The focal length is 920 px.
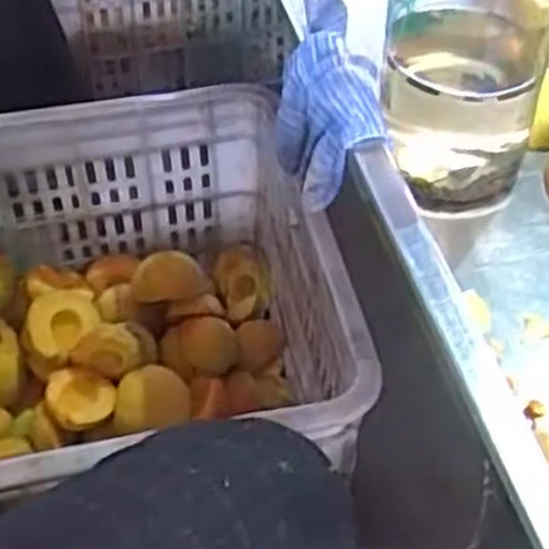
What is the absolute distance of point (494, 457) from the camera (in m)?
0.391

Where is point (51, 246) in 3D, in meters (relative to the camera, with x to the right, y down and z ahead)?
(-0.217, -0.027, 0.905)

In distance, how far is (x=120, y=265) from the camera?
91.7 cm

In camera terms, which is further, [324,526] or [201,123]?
[201,123]

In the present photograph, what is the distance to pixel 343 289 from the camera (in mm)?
647

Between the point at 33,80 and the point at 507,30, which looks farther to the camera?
the point at 33,80

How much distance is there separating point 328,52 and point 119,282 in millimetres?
422

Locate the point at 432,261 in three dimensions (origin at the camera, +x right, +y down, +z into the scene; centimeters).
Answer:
(7.7, -0.6, 44.8)

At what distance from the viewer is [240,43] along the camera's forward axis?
1170 mm

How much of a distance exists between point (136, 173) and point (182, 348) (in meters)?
0.166

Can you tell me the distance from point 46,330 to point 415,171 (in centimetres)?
41.2

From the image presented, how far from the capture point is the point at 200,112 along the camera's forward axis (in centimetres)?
81.4

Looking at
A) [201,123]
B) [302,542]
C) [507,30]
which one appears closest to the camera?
[302,542]

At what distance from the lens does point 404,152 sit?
0.544 m

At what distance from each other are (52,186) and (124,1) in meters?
0.353

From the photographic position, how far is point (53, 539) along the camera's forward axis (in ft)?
1.403

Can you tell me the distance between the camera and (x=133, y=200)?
34.49 inches

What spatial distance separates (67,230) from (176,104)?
7.06 inches

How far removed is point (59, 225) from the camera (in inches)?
34.86

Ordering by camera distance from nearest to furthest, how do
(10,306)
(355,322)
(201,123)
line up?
(355,322), (201,123), (10,306)

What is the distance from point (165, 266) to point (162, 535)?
1.462 feet

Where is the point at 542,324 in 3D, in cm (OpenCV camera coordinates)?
(14.1, 2.7, 48.5)

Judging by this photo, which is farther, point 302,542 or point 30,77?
point 30,77
